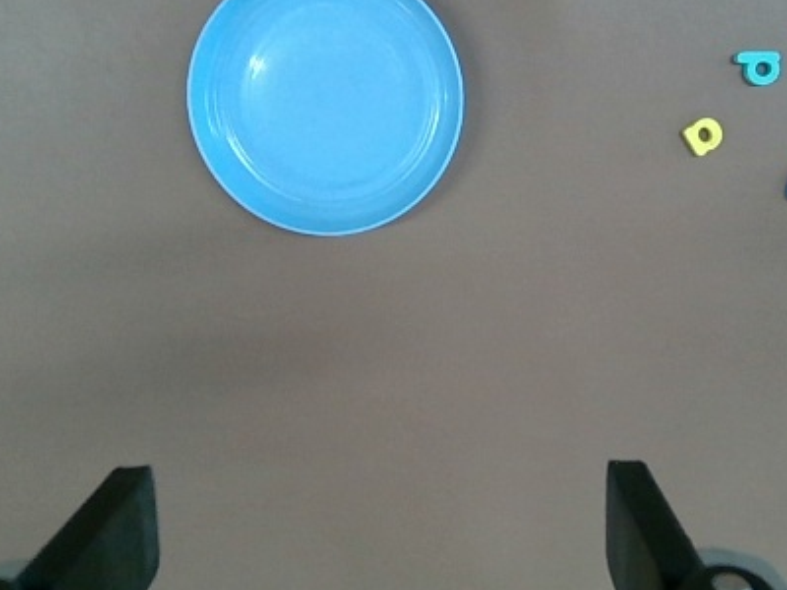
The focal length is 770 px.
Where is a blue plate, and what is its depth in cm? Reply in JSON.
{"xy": [323, 83], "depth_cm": 56.2}
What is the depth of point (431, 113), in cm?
56.4
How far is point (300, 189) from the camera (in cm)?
57.3
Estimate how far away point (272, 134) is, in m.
0.568
